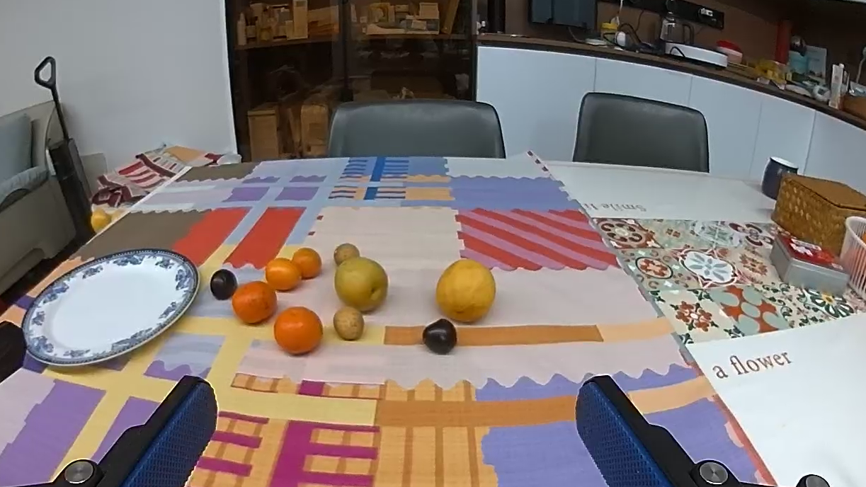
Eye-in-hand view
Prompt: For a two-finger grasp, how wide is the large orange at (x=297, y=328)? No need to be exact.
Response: approx. 41mm

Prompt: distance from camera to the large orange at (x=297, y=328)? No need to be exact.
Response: approx. 344mm

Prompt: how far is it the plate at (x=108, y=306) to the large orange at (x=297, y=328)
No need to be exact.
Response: approx. 241mm

